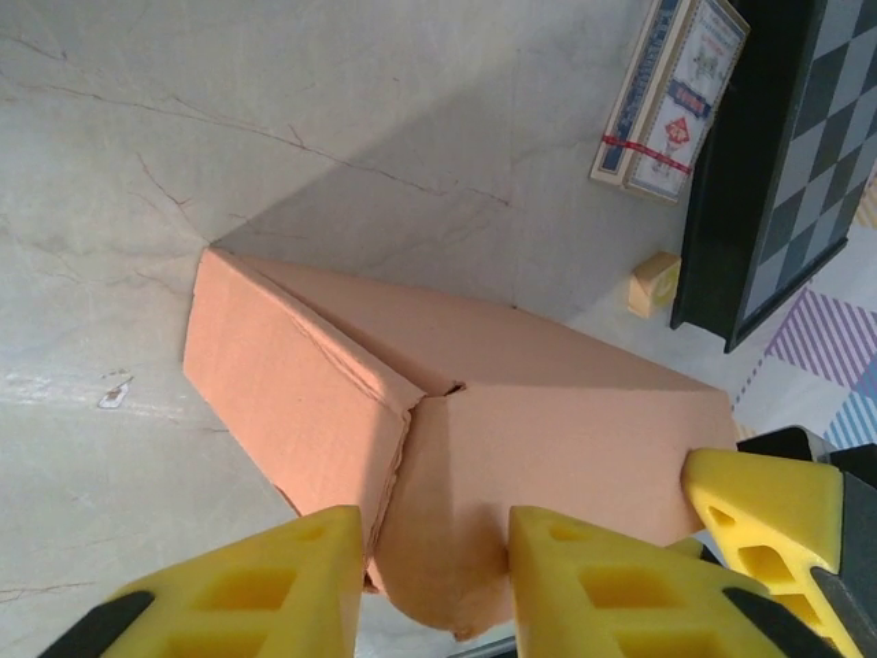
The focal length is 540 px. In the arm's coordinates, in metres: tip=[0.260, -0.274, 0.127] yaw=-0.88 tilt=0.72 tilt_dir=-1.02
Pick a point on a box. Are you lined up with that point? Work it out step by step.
Box: pixel (493, 411)
Going straight down, the gripper lands at: (435, 534)
Gap right in the image ≈ 0.019 m
Gap up in the image ≈ 0.015 m
Image right, in the arm's axes = (cos(yaw), sin(yaw)) = (cos(-0.88), sin(-0.88)) = (0.637, -0.771)
Image up, in the arm's axes = (-sin(yaw), cos(yaw)) = (0.771, 0.637)
Move = gap right × image right + gap up × image up = 0.019 × (0.637, -0.771) + 0.015 × (0.771, 0.637) = (0.024, -0.005) m
Target = tip + move = (0.260, -0.274) + (0.024, -0.005) = (0.284, -0.279) m
Distance to move = √(0.024² + (-0.005)²) = 0.025 m
Lined up (within 0.02 m)? 0.025 ≥ 0.02, so no
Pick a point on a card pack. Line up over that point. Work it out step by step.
Card pack: pixel (672, 98)
Going straight down, the gripper lands at: (435, 534)
Gap right in the image ≈ 0.210 m
Gap up in the image ≈ 0.042 m
Image right, in the arm's axes = (cos(yaw), sin(yaw)) = (cos(-0.88), sin(-0.88)) = (0.637, -0.771)
Image up, in the arm's axes = (-sin(yaw), cos(yaw)) = (0.771, 0.637)
Move = gap right × image right + gap up × image up = 0.210 × (0.637, -0.771) + 0.042 × (0.771, 0.637) = (0.166, -0.135) m
Target = tip + move = (0.260, -0.274) + (0.166, -0.135) = (0.426, -0.409) m
Distance to move = √(0.166² + (-0.135)²) = 0.214 m
Lined up already (within 0.02 m)? 0.214 ≥ 0.02, so no
